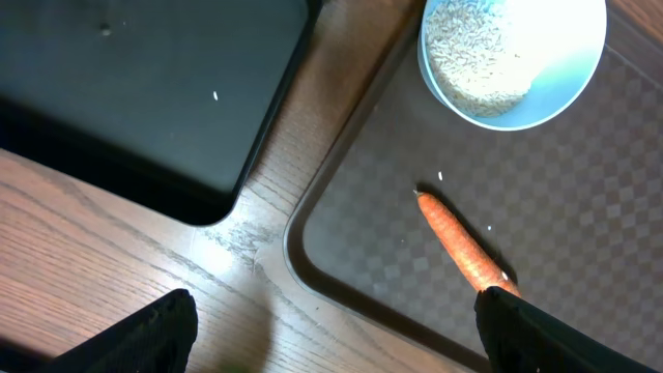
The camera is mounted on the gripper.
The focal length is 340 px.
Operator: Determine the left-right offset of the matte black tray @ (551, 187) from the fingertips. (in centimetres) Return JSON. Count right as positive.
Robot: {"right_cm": 18.1}
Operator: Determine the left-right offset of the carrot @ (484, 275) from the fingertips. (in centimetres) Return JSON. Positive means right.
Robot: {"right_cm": 11.8}
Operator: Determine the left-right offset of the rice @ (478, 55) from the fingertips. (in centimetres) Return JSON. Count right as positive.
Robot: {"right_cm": 10.3}
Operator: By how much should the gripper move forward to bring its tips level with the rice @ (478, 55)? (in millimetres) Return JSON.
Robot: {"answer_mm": 187}
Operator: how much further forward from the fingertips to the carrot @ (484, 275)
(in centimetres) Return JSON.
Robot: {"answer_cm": 13.7}
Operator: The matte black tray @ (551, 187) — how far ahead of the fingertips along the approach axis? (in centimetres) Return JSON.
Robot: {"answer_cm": 18.1}
